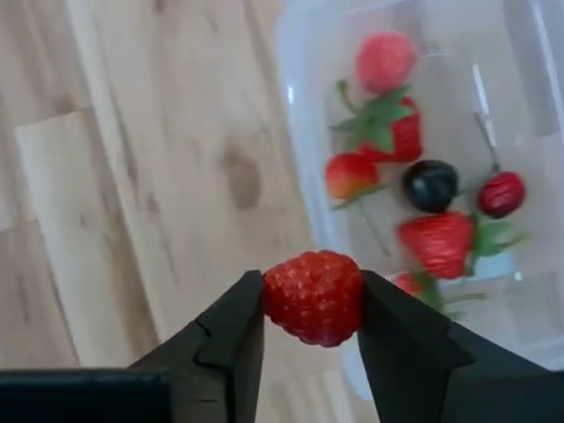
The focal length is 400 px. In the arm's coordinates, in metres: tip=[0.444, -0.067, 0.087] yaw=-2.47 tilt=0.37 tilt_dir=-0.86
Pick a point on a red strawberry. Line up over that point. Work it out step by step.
Red strawberry: at (313, 294)
Where the gripper would land: (317, 291)
Gap right in the image ≈ -0.002 m
Gap up in the image ≈ 0.003 m
Image right, in the arm's axes = (cos(yaw), sin(yaw)) = (cos(-2.47), sin(-2.47)) = (-0.783, -0.622)
Image up, in the arm's axes = (-sin(yaw), cos(yaw)) = (0.622, -0.783)
Move = gap right * image right + gap up * image up = -0.002 * (-0.783, -0.622) + 0.003 * (0.622, -0.783) = (0.003, -0.001) m
Goal = tip + move = (0.444, -0.067) + (0.003, -0.001) = (0.447, -0.068) m
Length of the move = sqrt(0.003^2 + (-0.001)^2) = 0.003 m
Lined up to begin with (within 0.02 m)? 0.003 < 0.02, so yes
